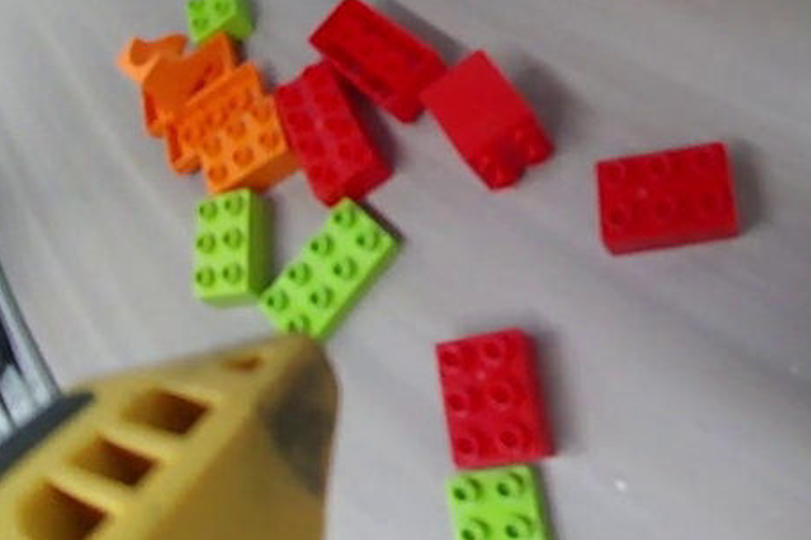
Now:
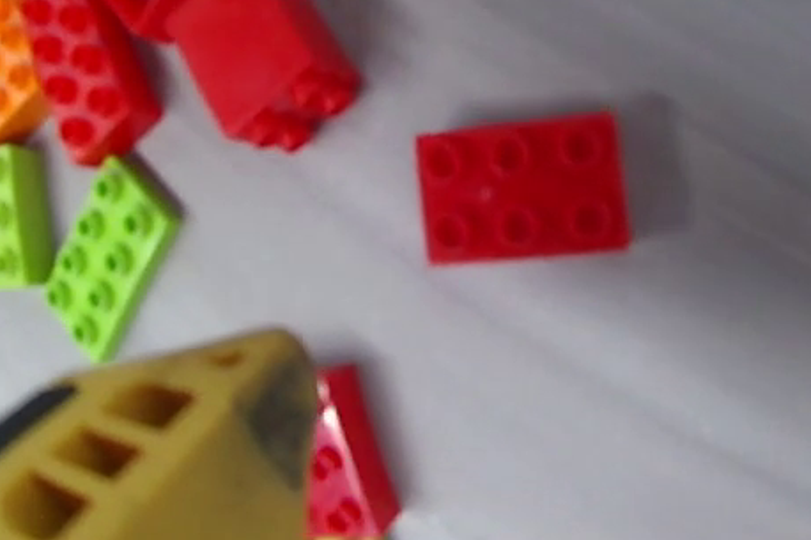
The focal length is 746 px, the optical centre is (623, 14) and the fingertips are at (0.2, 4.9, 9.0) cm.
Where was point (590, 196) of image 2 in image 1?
[710, 187]
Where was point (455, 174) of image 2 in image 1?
[622, 180]
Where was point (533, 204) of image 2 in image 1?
[673, 194]
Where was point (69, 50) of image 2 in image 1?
[321, 121]
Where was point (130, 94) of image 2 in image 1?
[373, 151]
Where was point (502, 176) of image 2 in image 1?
[653, 179]
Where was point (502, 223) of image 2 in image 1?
[653, 207]
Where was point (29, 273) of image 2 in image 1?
[250, 283]
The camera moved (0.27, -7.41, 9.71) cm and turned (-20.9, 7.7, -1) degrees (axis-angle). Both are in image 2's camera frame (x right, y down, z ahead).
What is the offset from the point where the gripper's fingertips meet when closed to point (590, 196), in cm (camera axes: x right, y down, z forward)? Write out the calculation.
Match in image 1: (710, 187)
Lens distortion: small
Corrected for the turn = (710, 187) rotated by (20.9, -7.7, 1) degrees = (607, -89)
Shift in y = -89 - 196 = -285 px
Pixels from centre = -89 - 14 = -103 px
Depth = (focal length × move down - pixels from centre × move ahead) / shift = (746 × (-7.41) - (-103) × 9.71) / (-285) = (-5527.86 - (-1000.13)) / (-285) = -4527.73 / (-285) = 15.9 cm
Right of the camera = (x - centre x) × depth / focal length = (590 - 623) × 15.9 / 746 = -0.7 cm
Down from the camera = (y - centre y) × depth / focal length = (196 - 14) × 15.9 / 746 = 3.9 cm
Offset = (right, down, depth) - fingertips = (-0.7, 3.9, 15.9) - (0.2, 4.9, 9.0) = (-0.9, -1.0, 6.9) cm
Between the fingers? no
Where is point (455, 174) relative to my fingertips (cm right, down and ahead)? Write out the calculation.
Match in image 1: (622, 180)
Lens distortion: small
Corrected for the turn = (622, 180) rotated by (20.9, -7.7, 1) degrees = (520, -97)
Shift in y = -97 - 174 = -271 px
Pixels from centre = -97 - 14 = -111 px
Depth = (focal length × move down - pixels from centre × move ahead) / shift = (746 × (-7.41) - (-111) × 9.71) / (-271) = (-5527.86 - (-1077.81)) / (-271) = -4450.05 / (-271) = 16.4 cm
Right of the camera = (x - centre x) × depth / focal length = (455 - 623) × 16.4 / 746 = -3.7 cm
Down from the camera = (y - centre y) × depth / focal length = (174 - 14) × 16.4 / 746 = 3.5 cm
Offset = (right, down, depth) - fingertips = (-3.7, 3.5, 16.4) - (0.2, 4.9, 9.0) = (-3.9, -1.4, 7.4) cm
Between the fingers? no
